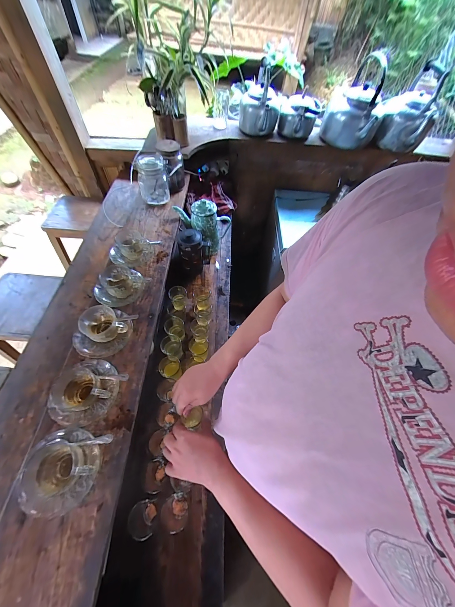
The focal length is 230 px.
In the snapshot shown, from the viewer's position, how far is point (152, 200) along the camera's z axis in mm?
888

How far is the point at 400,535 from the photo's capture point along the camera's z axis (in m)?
0.156

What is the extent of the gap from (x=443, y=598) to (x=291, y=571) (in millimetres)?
252

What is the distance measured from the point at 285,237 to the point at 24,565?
1208 millimetres

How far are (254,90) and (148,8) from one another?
0.555m

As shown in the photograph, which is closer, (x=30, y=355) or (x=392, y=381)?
(x=392, y=381)

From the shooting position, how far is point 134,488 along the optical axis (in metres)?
0.536

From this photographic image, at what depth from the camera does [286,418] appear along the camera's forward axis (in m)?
0.280

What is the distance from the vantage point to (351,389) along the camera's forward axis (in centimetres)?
21.4

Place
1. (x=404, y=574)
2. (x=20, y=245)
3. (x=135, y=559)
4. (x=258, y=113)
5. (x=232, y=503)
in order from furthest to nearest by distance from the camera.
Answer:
(x=20, y=245) → (x=258, y=113) → (x=135, y=559) → (x=232, y=503) → (x=404, y=574)

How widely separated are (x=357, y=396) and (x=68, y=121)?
152.0 cm

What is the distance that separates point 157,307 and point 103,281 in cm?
15.8

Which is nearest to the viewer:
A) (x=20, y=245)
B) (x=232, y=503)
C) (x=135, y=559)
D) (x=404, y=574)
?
(x=404, y=574)

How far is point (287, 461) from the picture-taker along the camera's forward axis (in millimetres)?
264

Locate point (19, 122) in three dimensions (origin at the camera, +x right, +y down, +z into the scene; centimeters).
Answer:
(-98.3, -85.1, 106.6)

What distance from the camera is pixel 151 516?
51.1 cm

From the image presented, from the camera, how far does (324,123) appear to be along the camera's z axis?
1.073 m

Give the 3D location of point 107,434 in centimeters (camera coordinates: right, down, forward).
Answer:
(-25.5, 27.8, 48.1)

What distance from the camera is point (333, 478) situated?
20.4cm

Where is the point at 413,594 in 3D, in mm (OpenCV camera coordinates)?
(121, 190, 148)

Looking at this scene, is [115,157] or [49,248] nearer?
[115,157]

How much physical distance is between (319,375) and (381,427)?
0.072 meters

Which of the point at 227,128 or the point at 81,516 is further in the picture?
the point at 227,128
